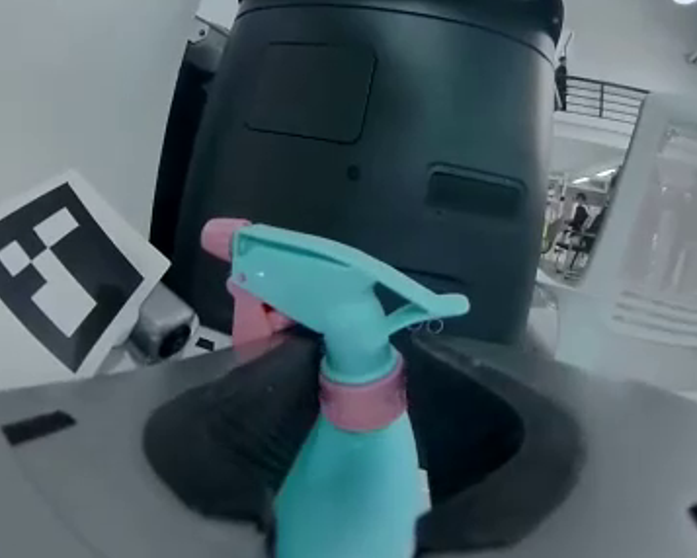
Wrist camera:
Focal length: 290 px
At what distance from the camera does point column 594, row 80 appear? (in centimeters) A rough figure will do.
About 362 cm.
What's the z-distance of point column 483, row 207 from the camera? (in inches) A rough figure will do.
Approximately 12 in.
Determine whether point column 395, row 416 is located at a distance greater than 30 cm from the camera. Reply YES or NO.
NO.
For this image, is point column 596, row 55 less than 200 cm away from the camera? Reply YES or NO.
NO.
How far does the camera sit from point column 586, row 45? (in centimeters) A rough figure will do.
Approximately 335 cm.
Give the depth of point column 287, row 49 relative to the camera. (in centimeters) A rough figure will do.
The depth is 29 cm.
